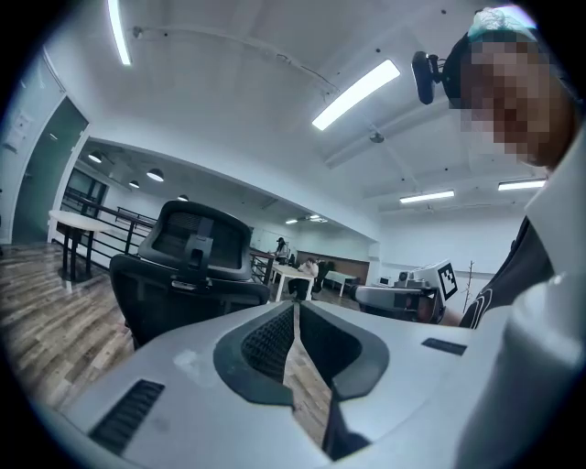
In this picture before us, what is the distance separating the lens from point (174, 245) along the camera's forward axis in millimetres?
332

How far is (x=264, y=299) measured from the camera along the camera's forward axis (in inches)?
17.88

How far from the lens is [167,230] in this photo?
0.32 metres

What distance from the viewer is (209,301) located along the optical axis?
348 mm

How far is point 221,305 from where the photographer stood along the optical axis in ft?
1.23

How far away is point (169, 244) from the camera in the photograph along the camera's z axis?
0.33 metres
